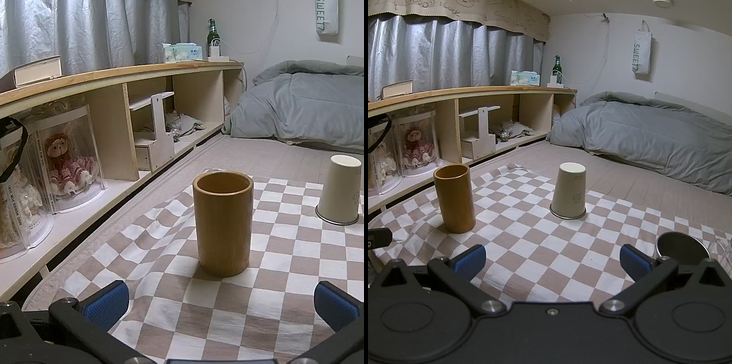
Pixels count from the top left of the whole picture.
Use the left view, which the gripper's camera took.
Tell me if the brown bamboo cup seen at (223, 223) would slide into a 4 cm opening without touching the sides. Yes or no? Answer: no
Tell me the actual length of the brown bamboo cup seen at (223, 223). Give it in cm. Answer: 13.8 cm
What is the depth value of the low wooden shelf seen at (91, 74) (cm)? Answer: 45.3 cm
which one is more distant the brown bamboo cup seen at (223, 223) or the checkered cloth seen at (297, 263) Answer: the checkered cloth
